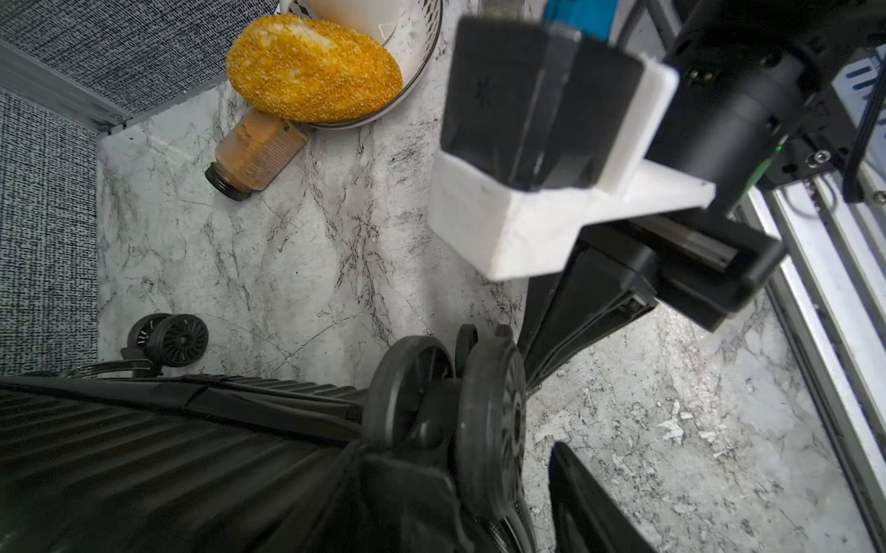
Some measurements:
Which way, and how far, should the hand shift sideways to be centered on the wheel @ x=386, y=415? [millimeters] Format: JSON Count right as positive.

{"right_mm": -18}

